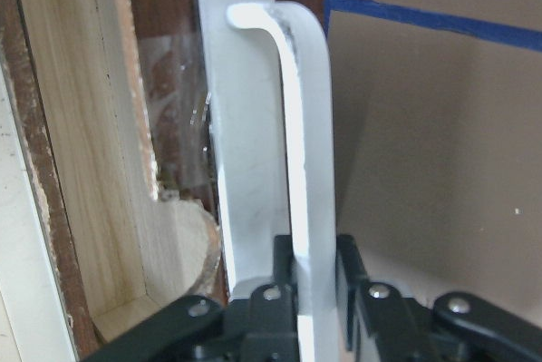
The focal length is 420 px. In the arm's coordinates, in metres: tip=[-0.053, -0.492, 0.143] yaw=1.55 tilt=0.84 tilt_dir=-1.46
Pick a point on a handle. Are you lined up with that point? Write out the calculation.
Handle: at (304, 146)
Spot straight below the gripper: (489, 167)
Error right in the image ≈ 0.013 m, ignoring height (the point only appears left of the landing spot because of the viewpoint)
Error up in the image ≈ 0.049 m
Image right, in the arm's axes = (cos(yaw), sin(yaw)) = (cos(1.55), sin(1.55)) = (0.021, 1.000)
Image up, in the arm's axes = (-sin(yaw), cos(yaw)) = (-1.000, 0.021)
Move = error right * image right + error up * image up = 0.013 * (0.021, 1.000) + 0.049 * (-1.000, 0.021) = (-0.049, 0.014) m
Target = tip + move = (-0.053, -0.492) + (-0.049, 0.014) = (-0.102, -0.478) m
Distance to move = sqrt((-0.049)^2 + 0.014^2) = 0.051 m
Lined up (within 0.02 m)? 0.051 >= 0.02, so no
